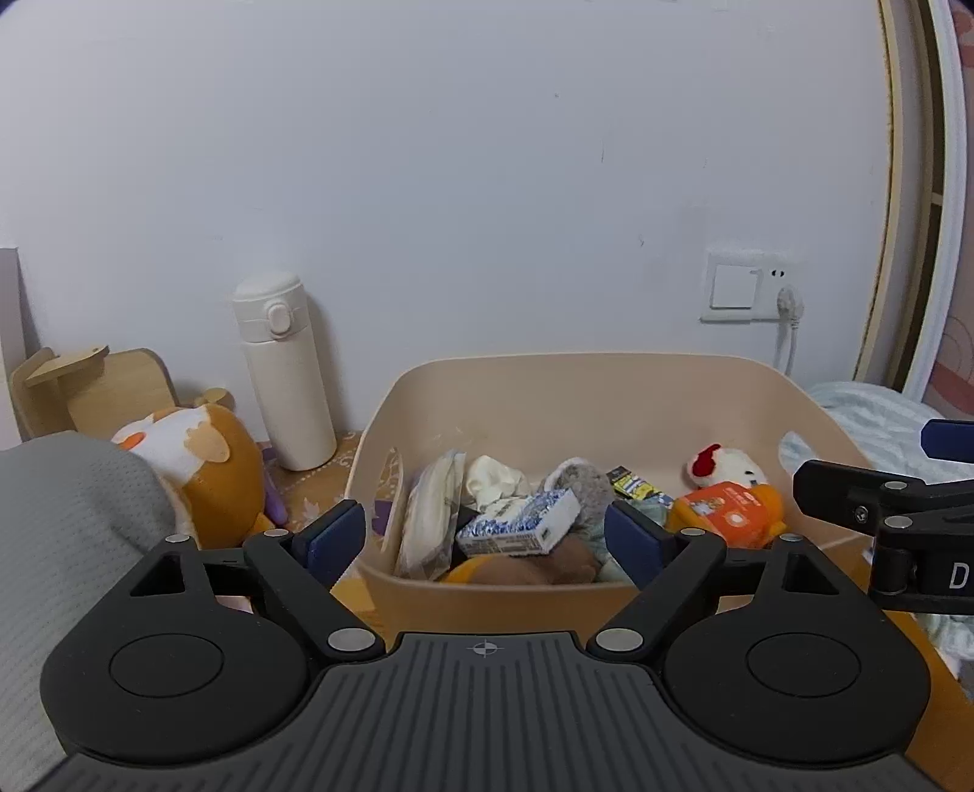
If we moved the orange-and-white plush instead of the camera, which way sideways would it need to go to be horizontally centred in the photo?
Answer:
right
Is the white thermos to the right of the blue-and-white carton @ x=518, y=527 or to the left of it, in the image?
Answer:
left
right or left: to end up in the horizontal centre of the frame, which way does the orange bottle move?
Answer:
left
With respect to the picture, does the white thermos head down or up to reach the orange bottle?
Answer:
down
